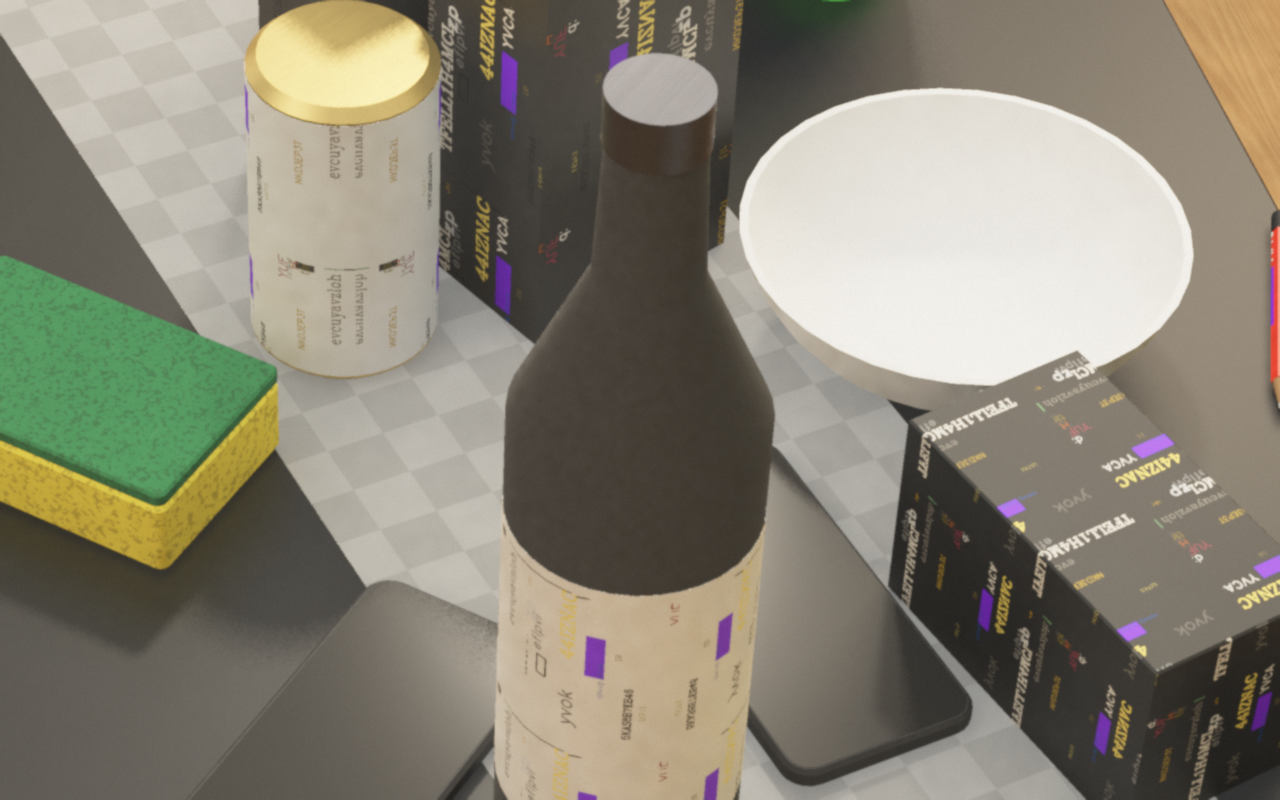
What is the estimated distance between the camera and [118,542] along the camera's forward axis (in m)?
1.323

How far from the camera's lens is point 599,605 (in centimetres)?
112.0

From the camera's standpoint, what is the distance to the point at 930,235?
4.777 feet

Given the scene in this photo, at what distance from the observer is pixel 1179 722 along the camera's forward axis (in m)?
1.229

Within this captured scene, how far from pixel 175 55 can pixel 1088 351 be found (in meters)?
0.374

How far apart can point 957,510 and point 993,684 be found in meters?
0.062

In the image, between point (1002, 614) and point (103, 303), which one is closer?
point (1002, 614)

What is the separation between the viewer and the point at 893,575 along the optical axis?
52.22 inches

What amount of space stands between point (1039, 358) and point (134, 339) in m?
0.319

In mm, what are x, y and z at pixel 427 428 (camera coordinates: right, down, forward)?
(-74, 10, 1380)

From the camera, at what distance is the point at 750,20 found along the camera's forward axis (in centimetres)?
155.8

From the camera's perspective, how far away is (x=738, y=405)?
109.7 centimetres

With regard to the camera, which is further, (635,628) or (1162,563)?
(1162,563)

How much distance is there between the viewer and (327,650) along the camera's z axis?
1.289 m

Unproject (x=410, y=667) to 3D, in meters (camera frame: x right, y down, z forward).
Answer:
(-0.074, 0.086, 1.286)

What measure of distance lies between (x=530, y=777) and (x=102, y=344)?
0.849ft

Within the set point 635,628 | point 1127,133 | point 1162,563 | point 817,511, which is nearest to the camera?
point 635,628
